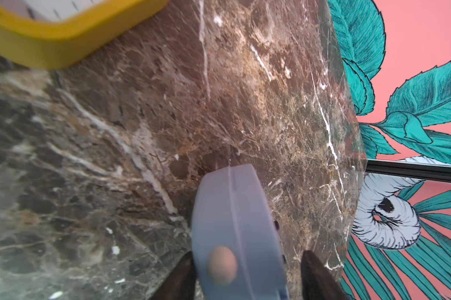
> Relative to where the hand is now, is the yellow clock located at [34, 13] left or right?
Left.
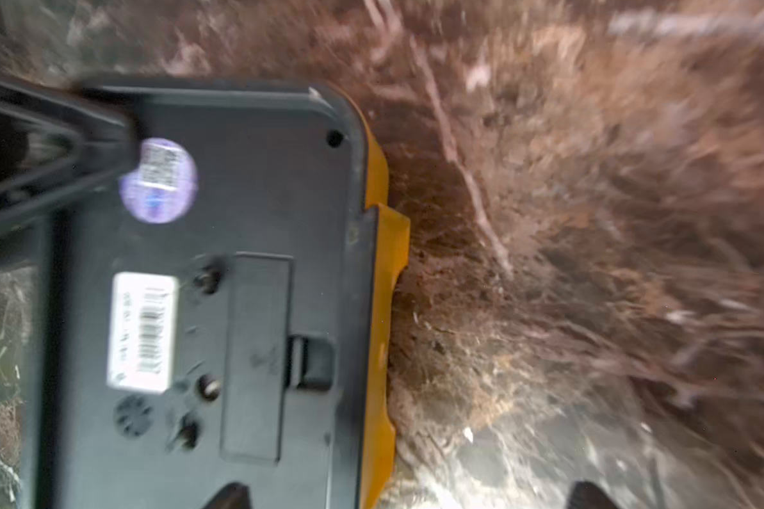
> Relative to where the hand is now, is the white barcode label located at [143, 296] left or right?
Left.
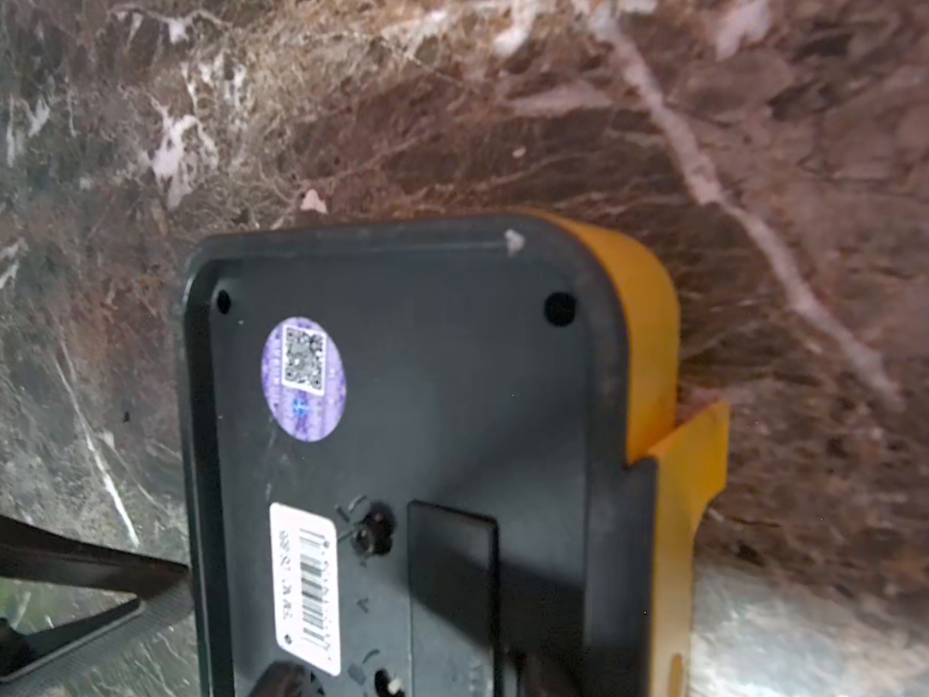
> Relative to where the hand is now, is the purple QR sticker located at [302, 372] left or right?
Left.
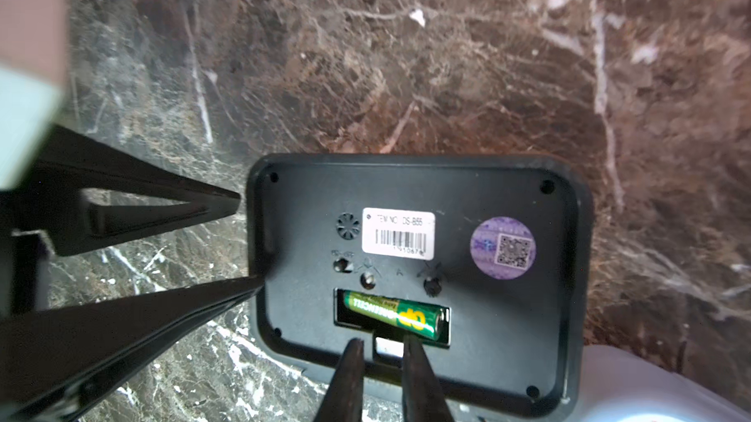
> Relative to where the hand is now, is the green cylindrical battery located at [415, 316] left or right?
Right.
